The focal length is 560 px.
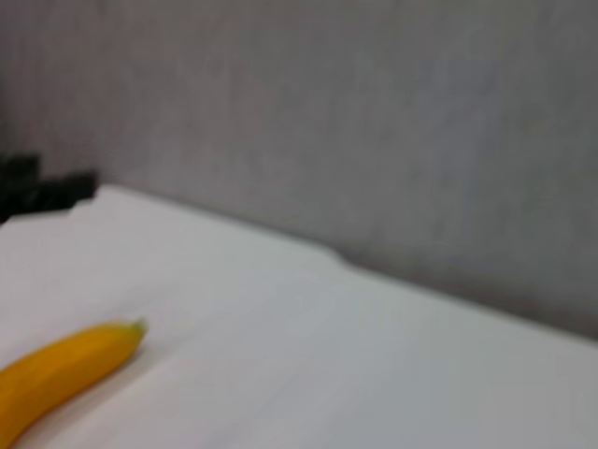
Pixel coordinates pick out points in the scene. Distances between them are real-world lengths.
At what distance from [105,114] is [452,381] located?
2.071ft

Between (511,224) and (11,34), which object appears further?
(11,34)

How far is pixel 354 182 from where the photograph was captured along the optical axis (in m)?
0.606

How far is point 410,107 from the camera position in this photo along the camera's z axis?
1.781 feet

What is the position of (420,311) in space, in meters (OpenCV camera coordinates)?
(0.107, 0.079, 0.526)

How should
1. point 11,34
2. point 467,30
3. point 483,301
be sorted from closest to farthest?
1. point 467,30
2. point 483,301
3. point 11,34

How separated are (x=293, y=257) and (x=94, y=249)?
0.234 metres

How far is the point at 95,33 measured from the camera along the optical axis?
2.577ft

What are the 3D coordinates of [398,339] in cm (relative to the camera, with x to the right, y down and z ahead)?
(8.0, 9.7, 48.7)

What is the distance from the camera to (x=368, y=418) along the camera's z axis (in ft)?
1.304

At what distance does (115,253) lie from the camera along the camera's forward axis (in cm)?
65.2

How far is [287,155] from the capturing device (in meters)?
0.646

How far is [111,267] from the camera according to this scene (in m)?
0.621

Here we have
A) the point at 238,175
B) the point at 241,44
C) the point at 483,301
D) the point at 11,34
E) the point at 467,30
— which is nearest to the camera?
the point at 467,30

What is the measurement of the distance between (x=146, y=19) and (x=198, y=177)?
0.206 m

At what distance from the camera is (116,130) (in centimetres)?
82.5

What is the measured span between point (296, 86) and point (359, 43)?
89 mm

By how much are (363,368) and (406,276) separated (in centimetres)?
17.4

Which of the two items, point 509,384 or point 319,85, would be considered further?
point 319,85

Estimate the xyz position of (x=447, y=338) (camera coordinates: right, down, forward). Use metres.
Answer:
(0.121, 0.096, 0.485)

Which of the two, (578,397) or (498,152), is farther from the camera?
(498,152)

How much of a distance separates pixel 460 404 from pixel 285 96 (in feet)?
1.214

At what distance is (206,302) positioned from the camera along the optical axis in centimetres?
54.8
